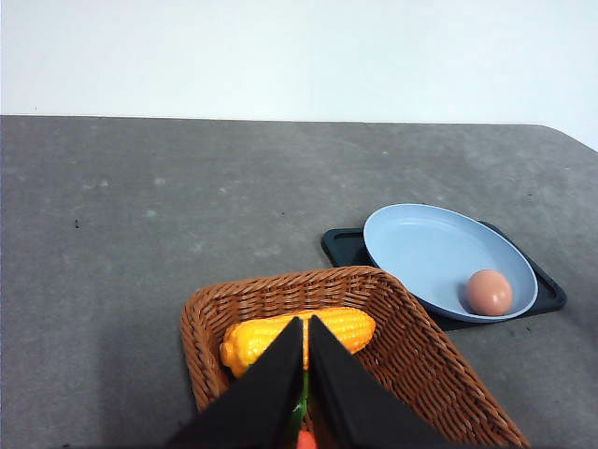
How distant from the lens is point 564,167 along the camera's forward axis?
0.908 metres

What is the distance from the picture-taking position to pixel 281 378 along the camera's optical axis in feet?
0.292

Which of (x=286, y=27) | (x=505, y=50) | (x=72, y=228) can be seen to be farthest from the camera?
(x=505, y=50)

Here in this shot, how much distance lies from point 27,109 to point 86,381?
49.7 centimetres

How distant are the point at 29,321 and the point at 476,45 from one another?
89.9 centimetres

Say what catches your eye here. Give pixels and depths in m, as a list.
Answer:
- basket (403,346): 0.367 m
- egg (488,291): 0.442 m
- plate (421,247): 0.549 m

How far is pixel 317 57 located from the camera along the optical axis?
0.763 metres

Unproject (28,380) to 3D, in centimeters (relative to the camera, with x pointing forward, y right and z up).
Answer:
(31.8, -21.1, -11.7)

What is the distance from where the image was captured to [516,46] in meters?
0.920

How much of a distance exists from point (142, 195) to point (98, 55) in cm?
25.5

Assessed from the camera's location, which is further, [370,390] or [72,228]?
[72,228]

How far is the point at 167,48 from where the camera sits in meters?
0.661

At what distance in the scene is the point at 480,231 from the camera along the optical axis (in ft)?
1.882

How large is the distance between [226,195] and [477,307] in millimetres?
340

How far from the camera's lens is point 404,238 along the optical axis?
0.558 m

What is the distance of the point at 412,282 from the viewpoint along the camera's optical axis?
0.486 m

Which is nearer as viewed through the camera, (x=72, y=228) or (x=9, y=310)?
(x=9, y=310)

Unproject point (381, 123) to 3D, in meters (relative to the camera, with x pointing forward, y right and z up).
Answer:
(0.912, 0.152, 0.216)
